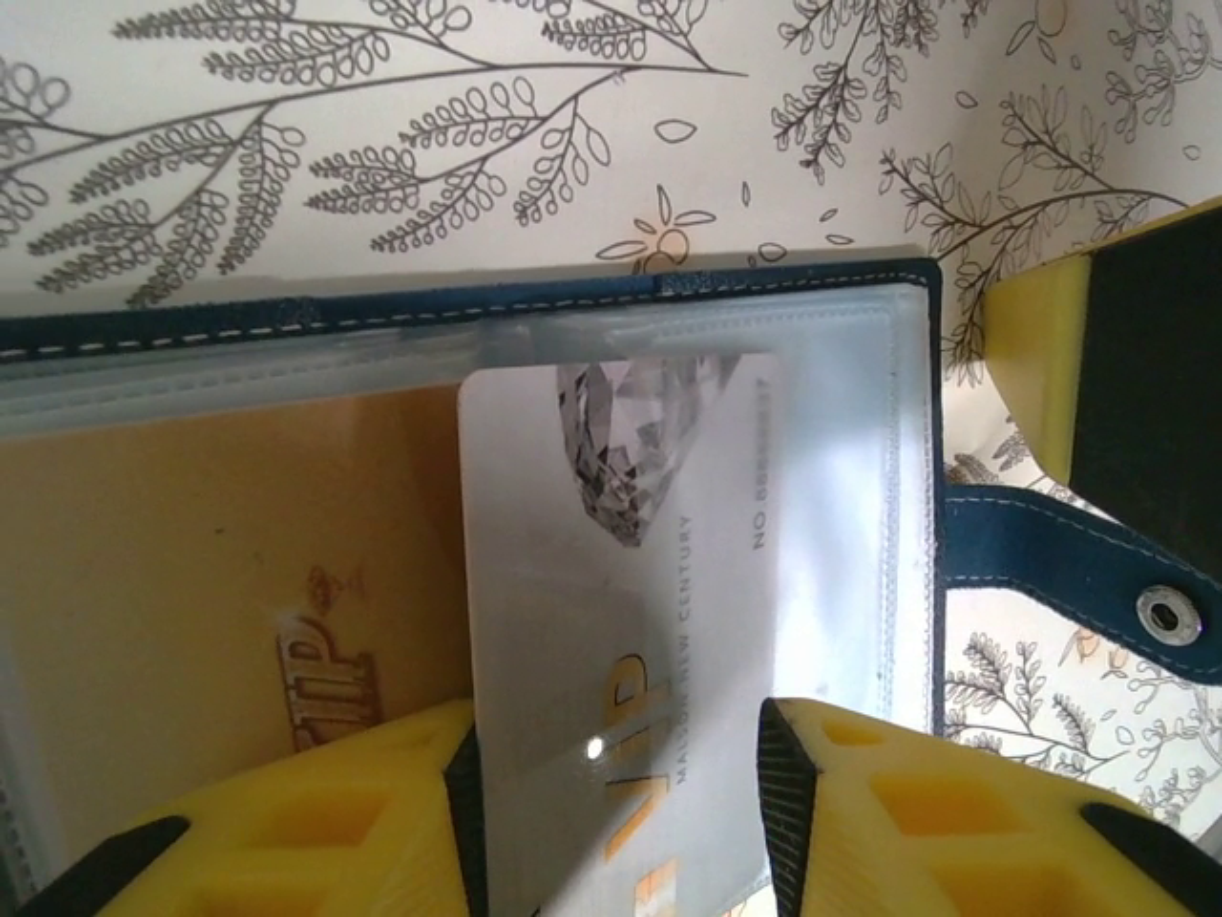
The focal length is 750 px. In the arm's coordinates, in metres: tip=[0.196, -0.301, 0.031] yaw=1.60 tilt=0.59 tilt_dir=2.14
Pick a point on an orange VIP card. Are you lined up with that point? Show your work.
Orange VIP card: pixel (235, 591)
Going straight down, the gripper lands at: (627, 728)
Error right in the picture ≈ -0.042 m
Error up in the picture ≈ 0.023 m
Picture right, in the arm's axes = (cos(yaw), sin(yaw)) = (cos(1.60), sin(1.60)) = (-0.029, 1.000)
Picture up, in the arm's axes = (-sin(yaw), cos(yaw)) = (-1.000, -0.029)
Move = error right * picture right + error up * picture up = -0.042 * (-0.029, 1.000) + 0.023 * (-1.000, -0.029) = (-0.022, -0.043) m
Goal = tip + move = (0.196, -0.301) + (-0.022, -0.043) = (0.174, -0.344) m
Length of the move = sqrt((-0.022)^2 + (-0.043)^2) = 0.048 m
Lined up (within 0.02 m)? 0.048 >= 0.02, so no
